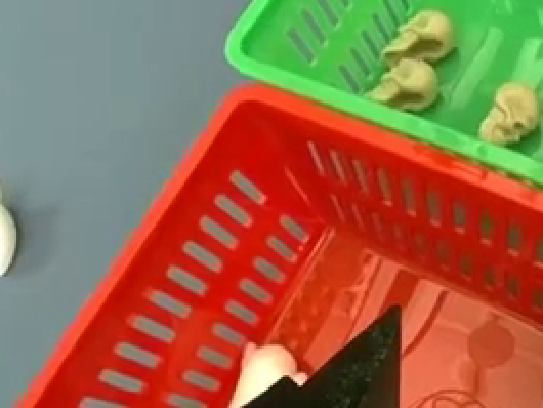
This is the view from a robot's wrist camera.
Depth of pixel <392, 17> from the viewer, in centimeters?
about 21.7 centimeters

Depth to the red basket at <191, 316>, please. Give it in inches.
about 7.1 inches

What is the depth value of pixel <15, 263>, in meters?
about 0.259 meters

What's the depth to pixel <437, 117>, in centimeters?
about 21.4 centimeters

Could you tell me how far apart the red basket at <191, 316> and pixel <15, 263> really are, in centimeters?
about 10.5 centimeters

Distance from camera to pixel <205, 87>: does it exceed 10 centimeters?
yes

